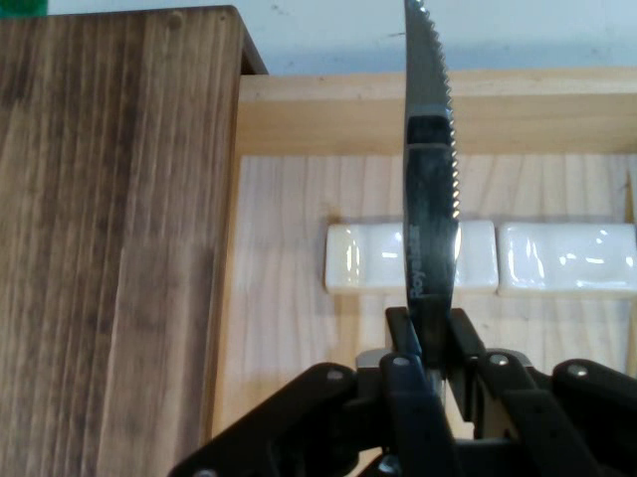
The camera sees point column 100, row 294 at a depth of 30.0 centimetres.
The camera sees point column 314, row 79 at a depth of 33.1 centimetres.
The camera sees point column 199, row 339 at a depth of 28.8 centimetres.
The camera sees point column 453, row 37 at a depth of 44.1 centimetres.
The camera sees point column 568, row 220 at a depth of 38.1 centimetres.
